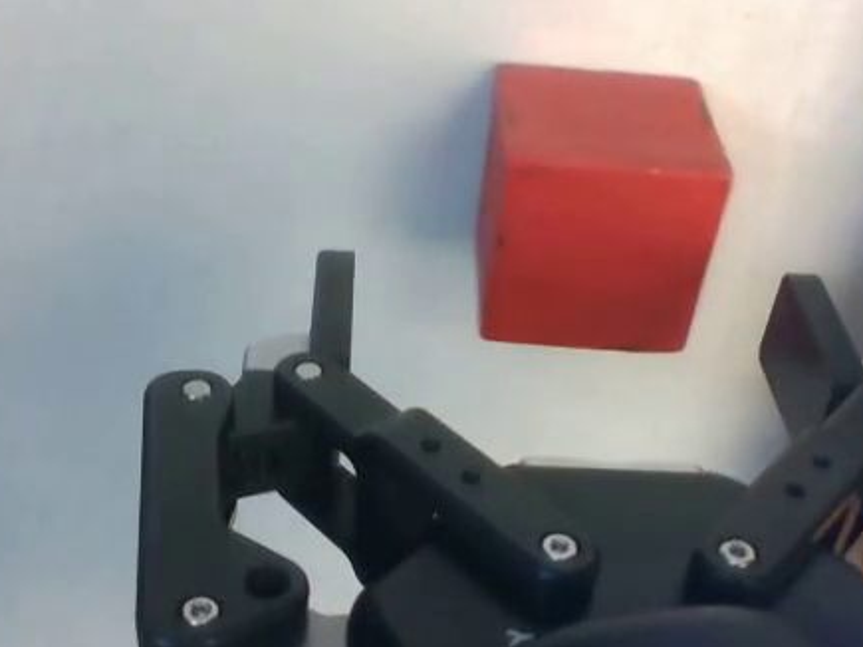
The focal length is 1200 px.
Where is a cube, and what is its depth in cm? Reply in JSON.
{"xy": [608, 177], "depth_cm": 25.8}
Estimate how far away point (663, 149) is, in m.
0.264
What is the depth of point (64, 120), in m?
0.308
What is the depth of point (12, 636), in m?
0.440
